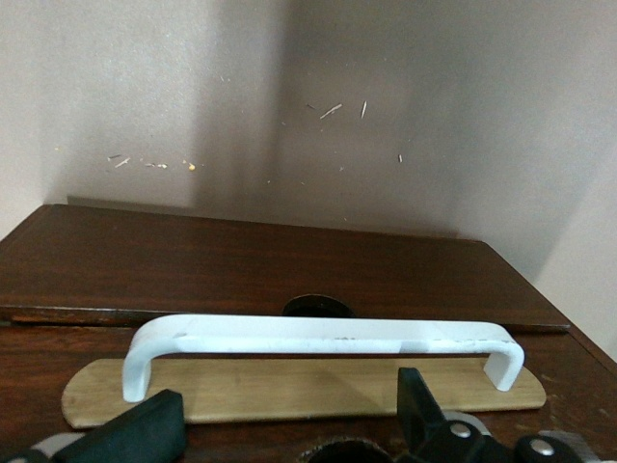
[INFO] estimated depth of the white bar handle @ 318,336 (meters): 0.14
[INFO] 3D distance between the pale wooden plate @ 289,386 and point 561,110 (meters): 0.28
[INFO] further back: the pale wooden plate @ 289,386 or point 137,418: pale wooden plate @ 289,386
[INFO] viewer distance to point 134,130 (meters): 0.24
